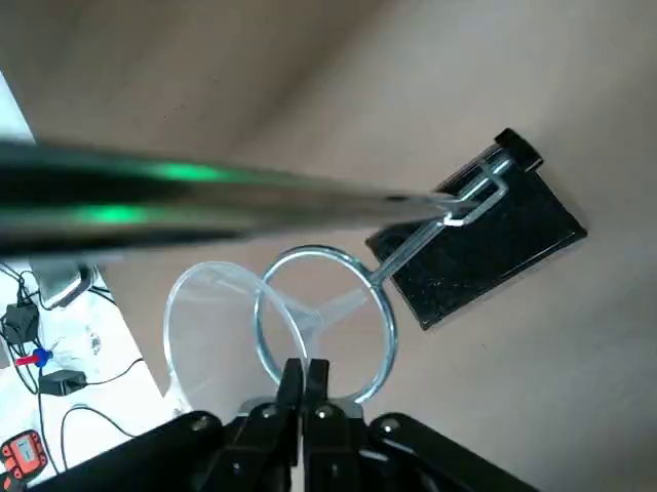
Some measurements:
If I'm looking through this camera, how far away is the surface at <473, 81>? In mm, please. 451
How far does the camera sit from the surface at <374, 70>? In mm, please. 501
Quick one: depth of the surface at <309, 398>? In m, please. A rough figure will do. 0.12
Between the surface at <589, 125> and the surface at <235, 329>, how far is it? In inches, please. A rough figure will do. 17
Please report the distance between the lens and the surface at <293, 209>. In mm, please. 97
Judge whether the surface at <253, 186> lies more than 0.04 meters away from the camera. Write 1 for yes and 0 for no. 1
